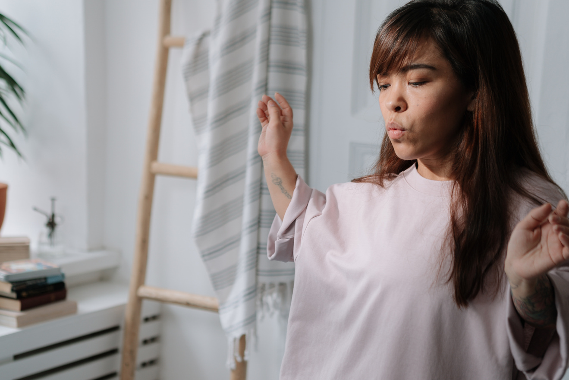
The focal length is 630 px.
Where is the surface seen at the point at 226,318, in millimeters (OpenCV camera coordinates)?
(-157, 347, 1680)

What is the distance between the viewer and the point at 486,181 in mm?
870

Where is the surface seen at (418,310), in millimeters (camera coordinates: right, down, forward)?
(185, 167, 878)

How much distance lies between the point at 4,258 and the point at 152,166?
20.6 inches

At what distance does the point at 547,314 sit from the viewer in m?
0.80

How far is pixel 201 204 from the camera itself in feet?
5.43

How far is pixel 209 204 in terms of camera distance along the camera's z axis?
5.45 feet

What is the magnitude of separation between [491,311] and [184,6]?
1.33m

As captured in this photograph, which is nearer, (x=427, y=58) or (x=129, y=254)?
(x=427, y=58)

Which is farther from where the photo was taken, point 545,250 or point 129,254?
point 129,254

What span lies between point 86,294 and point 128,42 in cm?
80

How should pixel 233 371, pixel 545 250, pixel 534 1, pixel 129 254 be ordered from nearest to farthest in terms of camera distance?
1. pixel 545 250
2. pixel 534 1
3. pixel 233 371
4. pixel 129 254

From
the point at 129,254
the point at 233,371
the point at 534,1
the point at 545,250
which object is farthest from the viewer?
the point at 129,254

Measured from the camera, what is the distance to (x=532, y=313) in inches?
31.4

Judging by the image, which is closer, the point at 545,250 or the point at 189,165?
the point at 545,250

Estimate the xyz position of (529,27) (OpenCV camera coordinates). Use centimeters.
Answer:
(53, -35, 142)

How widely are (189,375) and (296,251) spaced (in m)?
1.06

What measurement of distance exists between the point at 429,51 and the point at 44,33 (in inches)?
59.8

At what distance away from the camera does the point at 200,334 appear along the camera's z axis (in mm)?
1929

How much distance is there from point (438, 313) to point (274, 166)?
38cm

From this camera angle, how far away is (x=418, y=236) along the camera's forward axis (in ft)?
2.97

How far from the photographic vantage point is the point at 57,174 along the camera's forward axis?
2054 millimetres

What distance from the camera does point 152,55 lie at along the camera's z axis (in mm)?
1915
